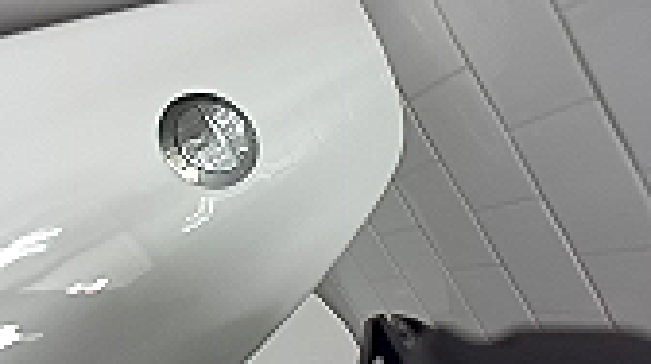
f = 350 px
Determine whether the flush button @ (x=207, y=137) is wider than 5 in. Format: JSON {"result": false}
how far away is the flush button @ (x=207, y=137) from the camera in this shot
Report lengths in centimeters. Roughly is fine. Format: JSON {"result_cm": 20}
